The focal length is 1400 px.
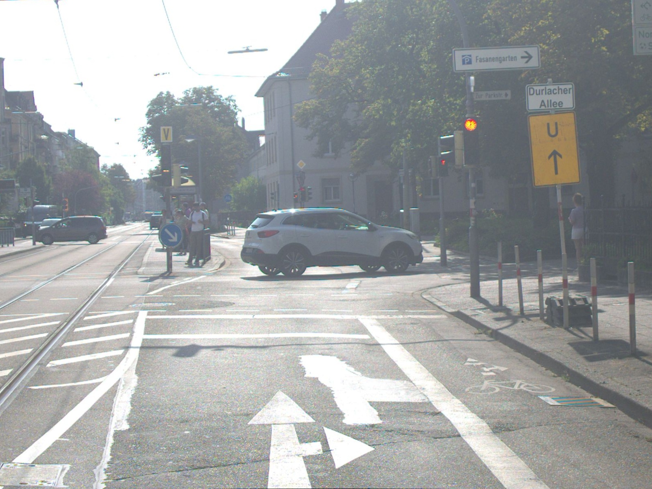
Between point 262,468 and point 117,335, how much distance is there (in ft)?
30.1

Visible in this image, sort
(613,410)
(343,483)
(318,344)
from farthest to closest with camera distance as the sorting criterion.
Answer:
(318,344)
(613,410)
(343,483)

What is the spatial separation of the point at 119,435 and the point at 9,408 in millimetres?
1185

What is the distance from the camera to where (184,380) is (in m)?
13.1

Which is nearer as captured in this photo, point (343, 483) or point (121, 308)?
point (343, 483)

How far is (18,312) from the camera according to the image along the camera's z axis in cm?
2220

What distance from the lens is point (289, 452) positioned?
9.10 meters

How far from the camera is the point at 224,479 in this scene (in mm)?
8213

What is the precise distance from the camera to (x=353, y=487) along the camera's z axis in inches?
318

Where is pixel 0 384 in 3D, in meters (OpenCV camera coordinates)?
(-2.95, 1.26, 12.66)

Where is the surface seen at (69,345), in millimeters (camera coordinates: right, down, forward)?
(-2996, 1176, 16313)

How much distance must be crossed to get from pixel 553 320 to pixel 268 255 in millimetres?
15403

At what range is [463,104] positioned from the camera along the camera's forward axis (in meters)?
42.6

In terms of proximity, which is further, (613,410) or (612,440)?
(613,410)

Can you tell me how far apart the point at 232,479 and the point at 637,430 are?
3.57 metres

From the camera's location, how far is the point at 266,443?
9.34 m

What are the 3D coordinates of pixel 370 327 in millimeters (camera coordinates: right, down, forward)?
(587, 1095, 18597)

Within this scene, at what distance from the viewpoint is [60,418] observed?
34.6 feet

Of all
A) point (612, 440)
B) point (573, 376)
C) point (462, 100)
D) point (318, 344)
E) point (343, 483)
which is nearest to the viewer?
point (343, 483)

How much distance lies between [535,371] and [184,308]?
934 centimetres

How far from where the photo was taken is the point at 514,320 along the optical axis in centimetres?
1861

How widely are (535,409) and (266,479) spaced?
136 inches

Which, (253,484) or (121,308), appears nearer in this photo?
(253,484)
